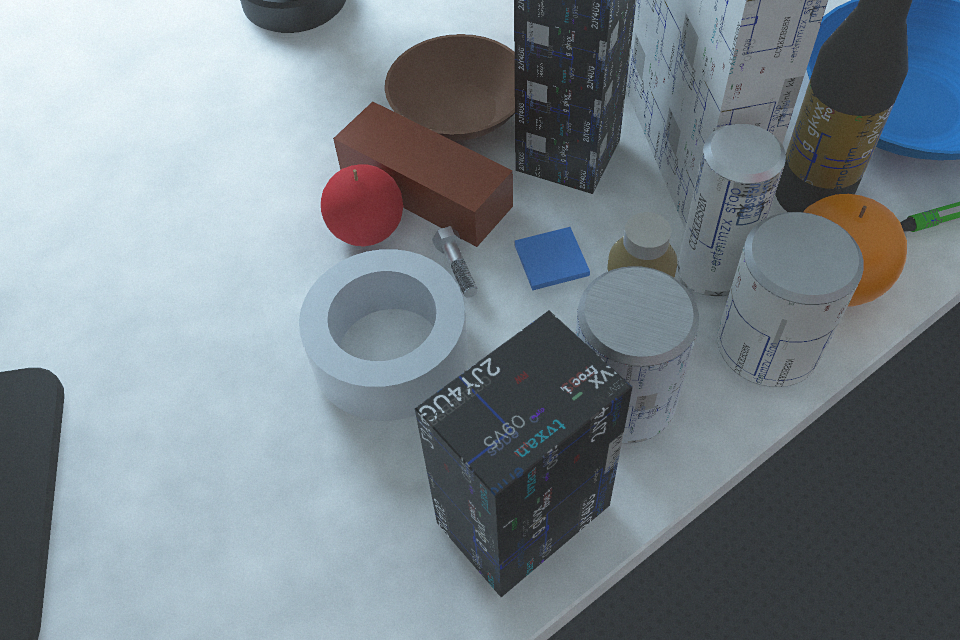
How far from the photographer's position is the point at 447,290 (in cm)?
67.3

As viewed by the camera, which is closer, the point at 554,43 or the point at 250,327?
the point at 554,43

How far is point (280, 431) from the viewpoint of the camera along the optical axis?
67.0 cm

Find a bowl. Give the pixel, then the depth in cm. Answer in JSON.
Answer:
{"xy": [454, 85], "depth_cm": 85.3}

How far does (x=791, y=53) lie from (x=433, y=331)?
0.294 metres

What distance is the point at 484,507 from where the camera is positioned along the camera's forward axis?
498 mm

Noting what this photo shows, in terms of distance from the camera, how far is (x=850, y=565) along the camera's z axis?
141.5cm

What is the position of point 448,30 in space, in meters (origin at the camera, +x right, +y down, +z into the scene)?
(-0.030, -0.273, 0.901)

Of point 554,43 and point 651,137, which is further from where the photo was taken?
point 651,137

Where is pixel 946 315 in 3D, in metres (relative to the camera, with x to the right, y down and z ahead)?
(0.808, -0.008, 1.653)

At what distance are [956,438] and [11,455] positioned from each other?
4.562 feet

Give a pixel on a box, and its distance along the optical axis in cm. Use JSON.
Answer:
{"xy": [524, 449], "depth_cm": 48.0}

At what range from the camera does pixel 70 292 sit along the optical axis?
2.443 ft

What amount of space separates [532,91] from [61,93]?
0.451 m

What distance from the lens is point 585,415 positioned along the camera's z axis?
490 millimetres

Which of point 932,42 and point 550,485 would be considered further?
point 932,42

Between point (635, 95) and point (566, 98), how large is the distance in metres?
0.135

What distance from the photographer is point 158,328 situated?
723 millimetres

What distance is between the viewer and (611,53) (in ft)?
2.216
